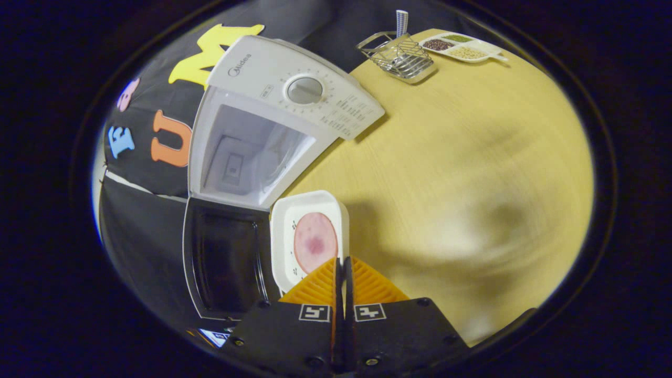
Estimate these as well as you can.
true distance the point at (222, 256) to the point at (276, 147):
14.1 inches.
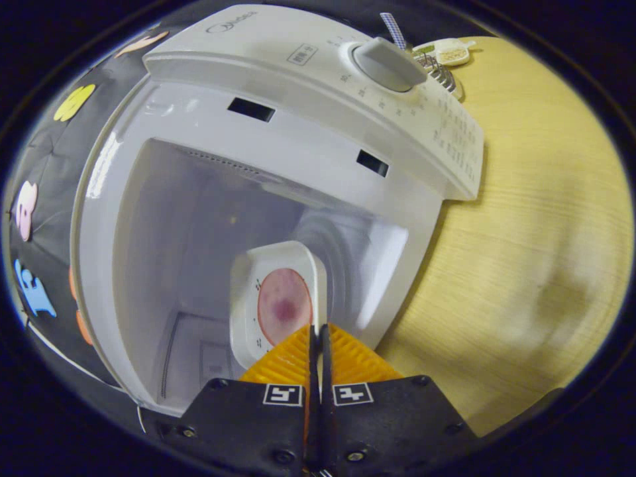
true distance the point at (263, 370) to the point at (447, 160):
6.4 inches.
